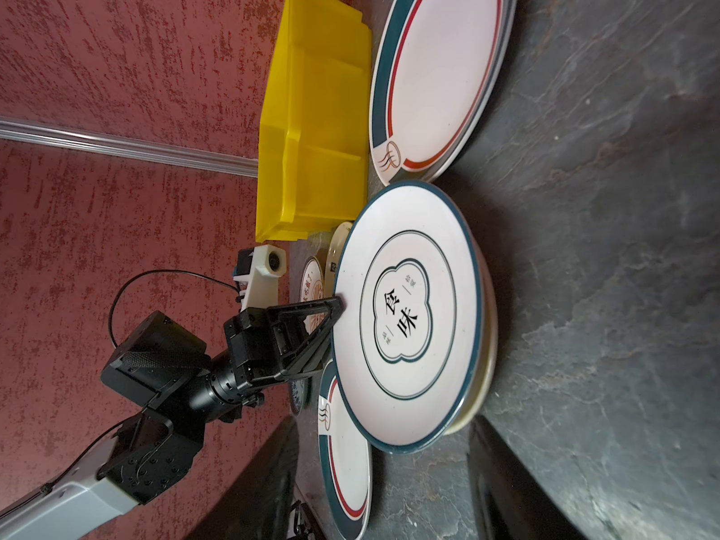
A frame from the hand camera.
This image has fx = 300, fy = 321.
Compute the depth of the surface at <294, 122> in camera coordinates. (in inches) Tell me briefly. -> Estimated at 12.1 inches.
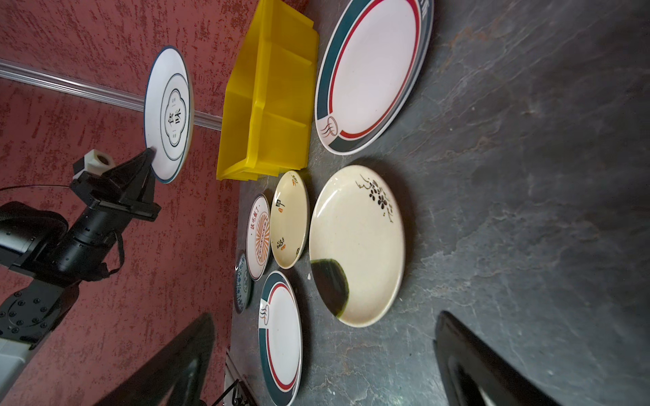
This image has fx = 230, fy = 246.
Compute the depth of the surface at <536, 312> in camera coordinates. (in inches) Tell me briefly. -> Estimated at 4.8 inches.
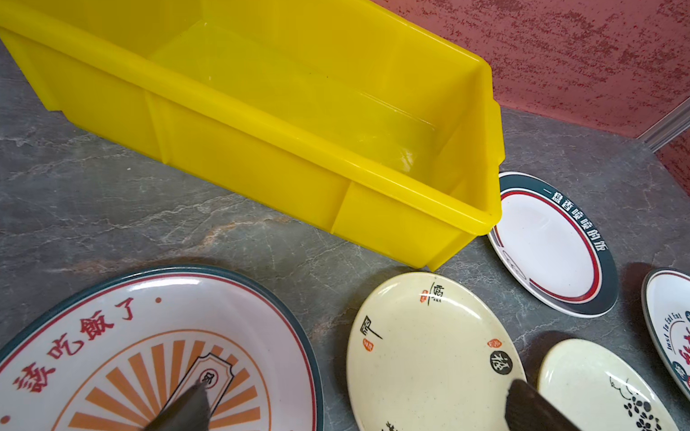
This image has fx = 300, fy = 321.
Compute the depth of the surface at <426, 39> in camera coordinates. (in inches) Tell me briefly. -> Estimated at 13.6 inches.
